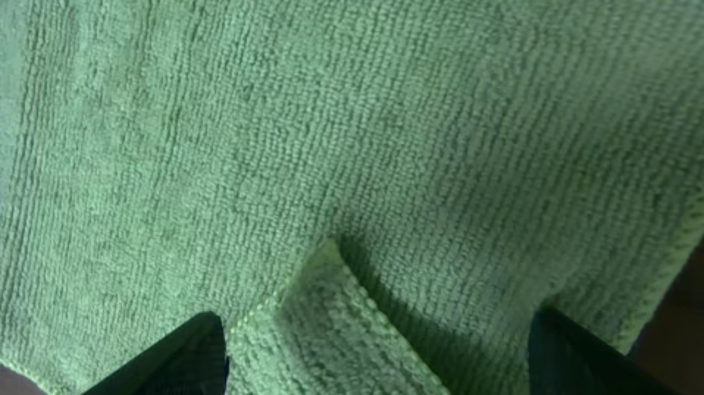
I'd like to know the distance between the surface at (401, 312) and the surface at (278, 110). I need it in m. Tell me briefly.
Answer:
Just about 0.054 metres.
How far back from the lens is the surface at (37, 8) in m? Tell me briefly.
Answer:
Maybe 0.137 metres.
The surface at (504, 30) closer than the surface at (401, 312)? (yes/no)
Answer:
yes
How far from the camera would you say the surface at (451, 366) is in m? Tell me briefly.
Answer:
Maybe 0.107 metres.
